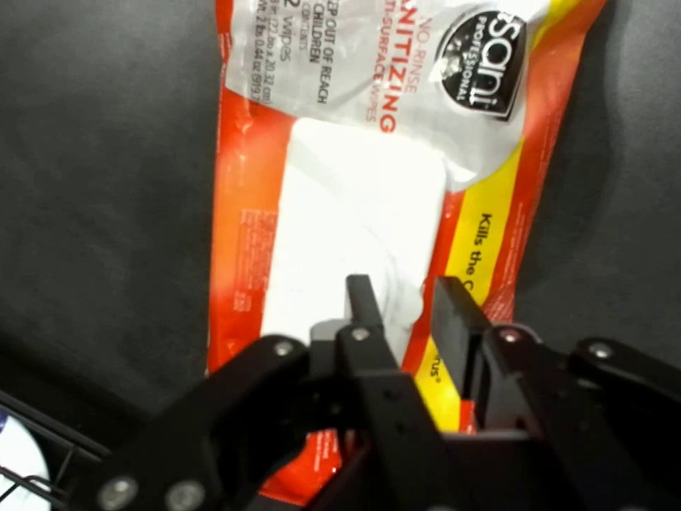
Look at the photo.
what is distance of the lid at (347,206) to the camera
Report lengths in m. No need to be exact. approx. 0.20 m
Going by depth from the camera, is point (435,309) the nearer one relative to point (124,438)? yes
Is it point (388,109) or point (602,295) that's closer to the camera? point (388,109)
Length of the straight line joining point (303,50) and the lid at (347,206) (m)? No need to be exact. approx. 0.06 m
